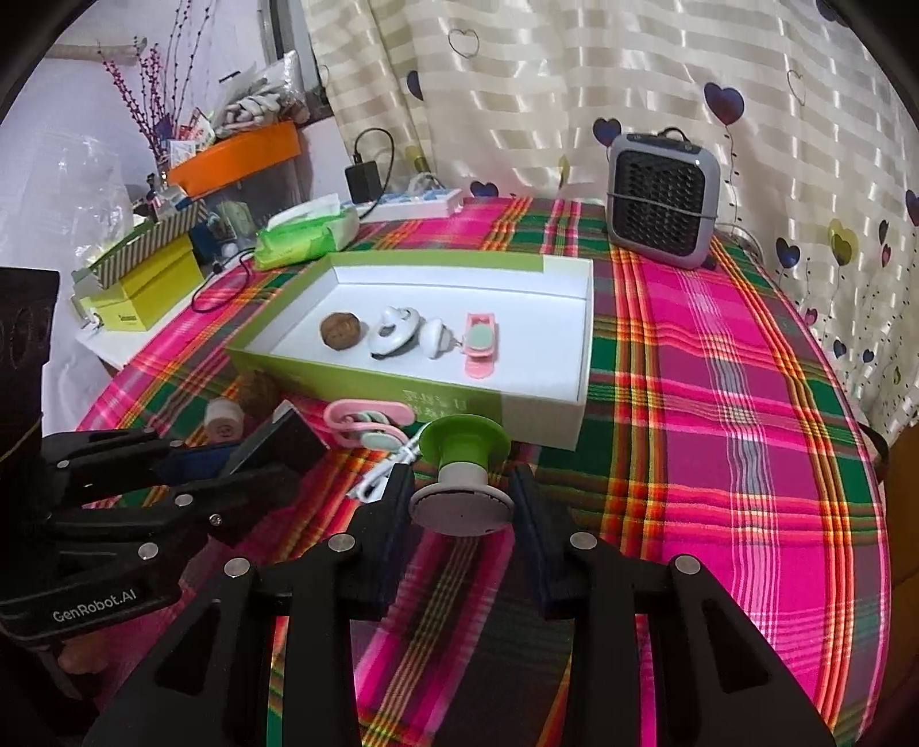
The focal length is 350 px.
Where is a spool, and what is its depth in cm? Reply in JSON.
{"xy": [460, 504], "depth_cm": 10.2}
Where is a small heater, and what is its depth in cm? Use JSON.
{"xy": [661, 193], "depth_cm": 26.2}
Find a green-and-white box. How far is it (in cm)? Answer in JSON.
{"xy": [540, 299], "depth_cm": 26.7}
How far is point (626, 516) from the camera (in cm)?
14.0
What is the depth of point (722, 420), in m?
0.165
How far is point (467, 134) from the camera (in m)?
0.437
